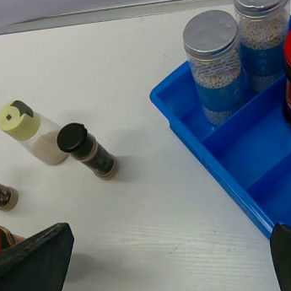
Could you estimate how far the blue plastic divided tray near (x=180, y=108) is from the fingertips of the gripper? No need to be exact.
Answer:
About 0.34 metres
